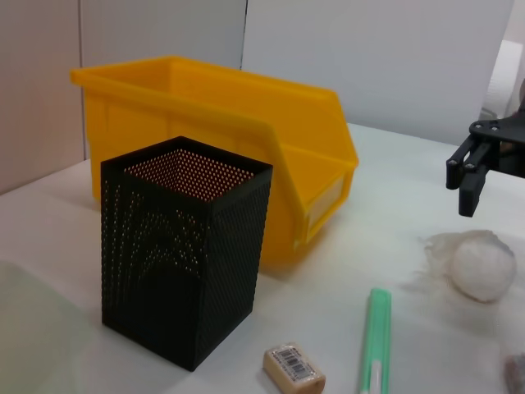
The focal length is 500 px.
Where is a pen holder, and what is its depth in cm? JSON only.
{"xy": [185, 255], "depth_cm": 26.1}
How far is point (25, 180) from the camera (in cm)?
48.2
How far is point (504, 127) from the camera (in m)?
0.34
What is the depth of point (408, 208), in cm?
53.2
